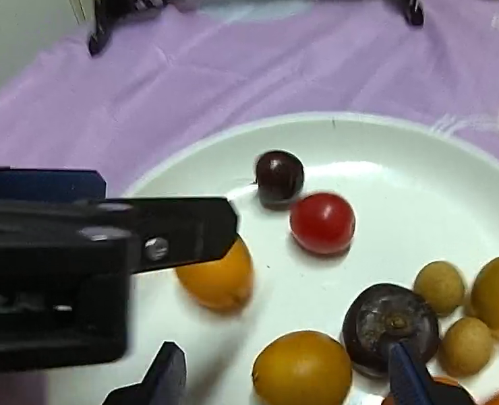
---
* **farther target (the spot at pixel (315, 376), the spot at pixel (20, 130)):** The spot at pixel (20, 130)
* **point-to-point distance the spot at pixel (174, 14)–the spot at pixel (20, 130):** 9 inches
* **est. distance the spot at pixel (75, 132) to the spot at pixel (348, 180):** 9 inches
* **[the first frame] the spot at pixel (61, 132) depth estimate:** 13 inches
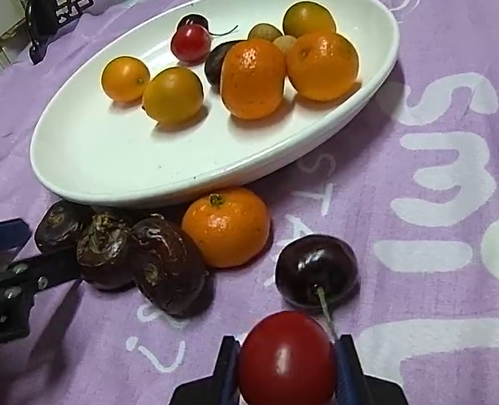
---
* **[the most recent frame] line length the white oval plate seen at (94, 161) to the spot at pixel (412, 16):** 10 inches
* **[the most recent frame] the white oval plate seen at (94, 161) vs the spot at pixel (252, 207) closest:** The spot at pixel (252, 207)
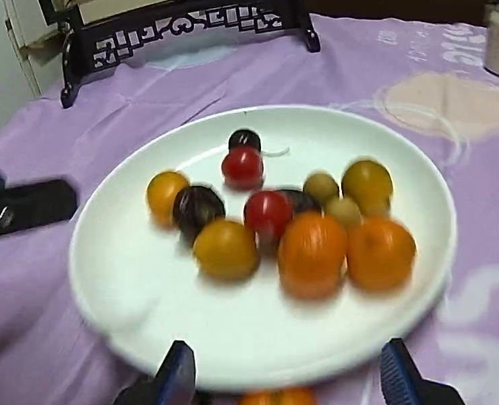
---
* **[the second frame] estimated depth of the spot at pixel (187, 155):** 9 inches
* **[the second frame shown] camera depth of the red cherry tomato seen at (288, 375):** 4 inches
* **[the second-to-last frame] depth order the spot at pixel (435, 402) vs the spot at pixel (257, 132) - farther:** The spot at pixel (257, 132)
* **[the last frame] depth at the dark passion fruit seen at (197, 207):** 11 inches
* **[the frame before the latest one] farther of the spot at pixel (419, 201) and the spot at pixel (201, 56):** The spot at pixel (201, 56)
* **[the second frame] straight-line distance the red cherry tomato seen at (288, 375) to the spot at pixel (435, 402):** 2 inches
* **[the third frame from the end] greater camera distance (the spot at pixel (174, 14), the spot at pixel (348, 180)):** The spot at pixel (174, 14)
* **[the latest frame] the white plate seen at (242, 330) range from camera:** 9 inches
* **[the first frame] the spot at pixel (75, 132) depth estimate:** 13 inches
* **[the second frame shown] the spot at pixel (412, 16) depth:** 12 inches
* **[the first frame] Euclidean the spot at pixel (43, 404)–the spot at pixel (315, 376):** 6 inches
